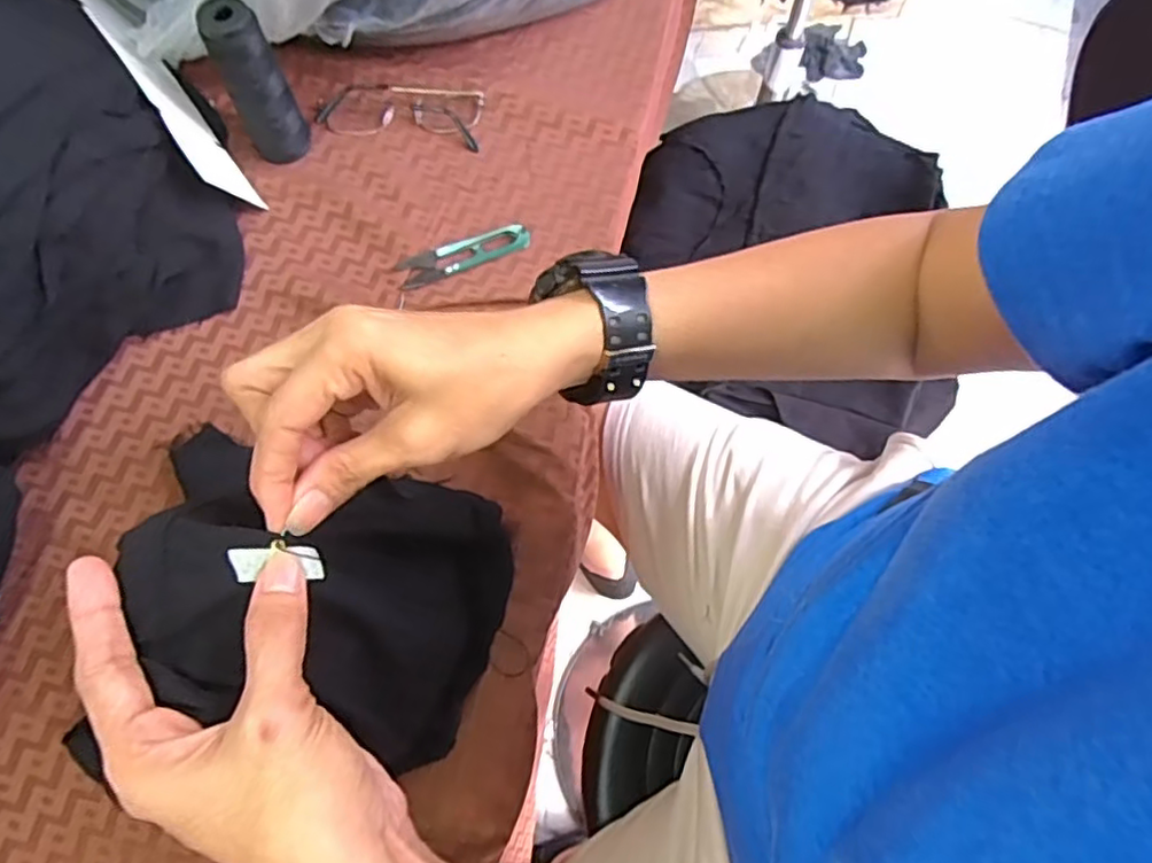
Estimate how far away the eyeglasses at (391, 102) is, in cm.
56.2
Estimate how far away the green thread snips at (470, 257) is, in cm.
52.8
